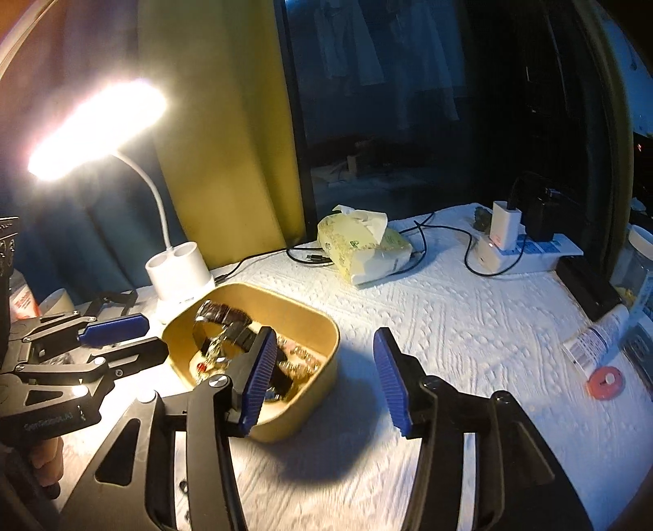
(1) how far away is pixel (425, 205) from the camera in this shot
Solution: ~486 mm
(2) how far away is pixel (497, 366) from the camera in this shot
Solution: ~175 mm
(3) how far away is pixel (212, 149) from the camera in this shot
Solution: ~300 mm
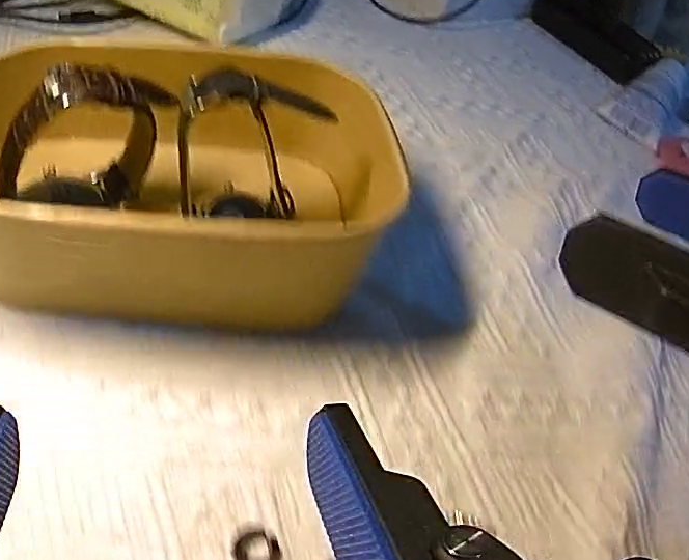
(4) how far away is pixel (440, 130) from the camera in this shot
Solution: ~354 mm
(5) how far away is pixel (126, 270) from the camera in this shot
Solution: ~191 mm
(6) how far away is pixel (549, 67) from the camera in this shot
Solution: ~451 mm
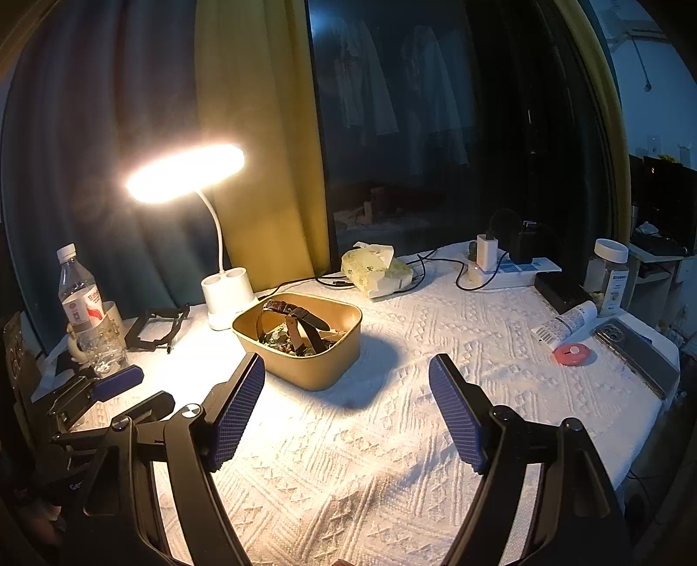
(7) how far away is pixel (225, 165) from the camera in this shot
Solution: ~297 mm
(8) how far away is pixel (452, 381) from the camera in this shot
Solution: ~90 mm
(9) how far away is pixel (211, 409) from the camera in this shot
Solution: ~73 mm
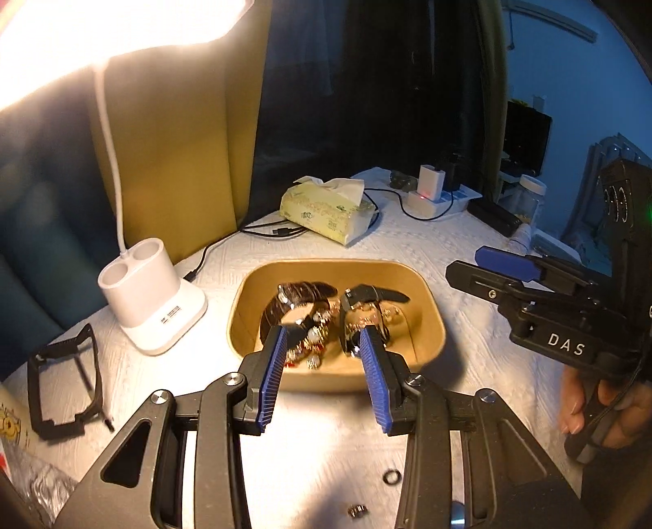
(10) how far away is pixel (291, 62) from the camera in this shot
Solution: ~354 mm
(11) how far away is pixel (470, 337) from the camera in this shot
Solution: ~226 mm
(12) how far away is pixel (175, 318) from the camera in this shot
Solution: ~230 mm
